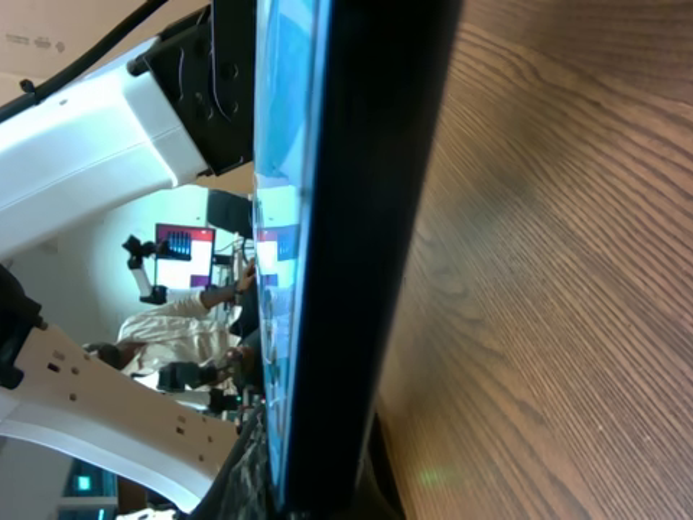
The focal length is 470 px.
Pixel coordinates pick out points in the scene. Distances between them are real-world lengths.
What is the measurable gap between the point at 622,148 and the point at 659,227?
4.4cm

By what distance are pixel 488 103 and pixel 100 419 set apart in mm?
348

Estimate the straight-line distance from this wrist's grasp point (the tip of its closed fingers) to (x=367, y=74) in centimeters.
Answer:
7.6

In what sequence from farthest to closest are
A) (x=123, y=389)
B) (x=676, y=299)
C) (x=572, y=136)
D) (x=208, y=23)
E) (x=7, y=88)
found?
(x=7, y=88) > (x=123, y=389) > (x=572, y=136) > (x=676, y=299) > (x=208, y=23)

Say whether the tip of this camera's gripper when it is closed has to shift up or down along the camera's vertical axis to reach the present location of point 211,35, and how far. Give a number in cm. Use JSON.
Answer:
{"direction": "up", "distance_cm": 12.0}

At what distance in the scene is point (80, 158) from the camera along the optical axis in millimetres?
198

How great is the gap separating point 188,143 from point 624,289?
206 mm

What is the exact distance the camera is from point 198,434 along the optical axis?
356 mm

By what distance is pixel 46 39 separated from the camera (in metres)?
0.562

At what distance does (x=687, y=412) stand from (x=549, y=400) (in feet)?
0.243

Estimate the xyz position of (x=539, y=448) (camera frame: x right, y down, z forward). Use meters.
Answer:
(0.104, 0.103, 0.264)

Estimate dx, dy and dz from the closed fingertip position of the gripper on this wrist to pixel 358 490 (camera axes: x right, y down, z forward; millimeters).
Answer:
(10, -5, -34)

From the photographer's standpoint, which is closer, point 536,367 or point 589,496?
point 589,496

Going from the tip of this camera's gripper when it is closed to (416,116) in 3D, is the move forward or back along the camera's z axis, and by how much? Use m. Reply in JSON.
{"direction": "back", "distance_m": 0.056}

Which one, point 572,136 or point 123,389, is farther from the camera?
point 123,389

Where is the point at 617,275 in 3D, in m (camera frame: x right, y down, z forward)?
(0.125, 0.007, 0.227)

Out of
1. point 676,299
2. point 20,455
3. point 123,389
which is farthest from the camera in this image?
point 20,455

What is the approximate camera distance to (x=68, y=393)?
0.959 ft

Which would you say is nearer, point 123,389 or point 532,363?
point 532,363

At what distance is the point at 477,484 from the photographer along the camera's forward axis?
1.027 ft

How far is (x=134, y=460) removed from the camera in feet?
1.074

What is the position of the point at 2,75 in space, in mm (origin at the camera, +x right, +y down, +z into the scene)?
(-450, -241, 569)

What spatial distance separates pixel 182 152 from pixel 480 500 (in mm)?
279

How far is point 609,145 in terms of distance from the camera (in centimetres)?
23.7

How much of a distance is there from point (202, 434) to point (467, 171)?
287 millimetres

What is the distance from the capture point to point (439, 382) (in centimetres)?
37.0

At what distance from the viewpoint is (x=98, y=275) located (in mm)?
3247
